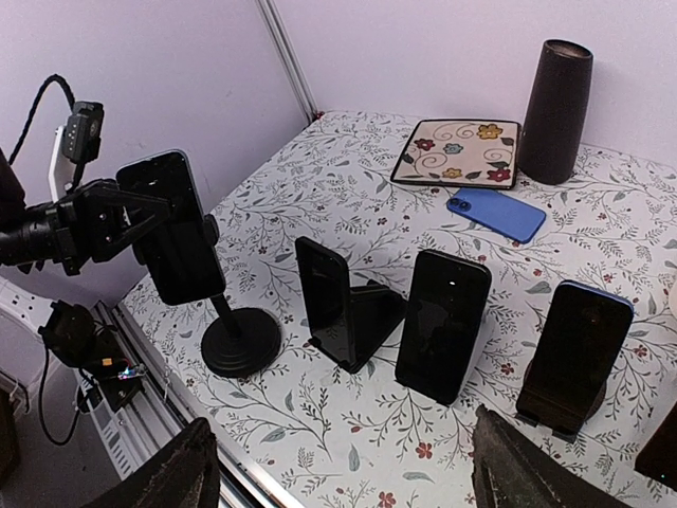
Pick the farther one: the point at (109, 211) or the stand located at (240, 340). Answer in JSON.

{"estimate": "stand located at (240, 340)"}

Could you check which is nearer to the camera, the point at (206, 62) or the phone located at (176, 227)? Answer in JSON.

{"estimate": "phone located at (176, 227)"}

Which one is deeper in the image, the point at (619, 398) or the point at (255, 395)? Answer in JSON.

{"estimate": "point at (255, 395)"}

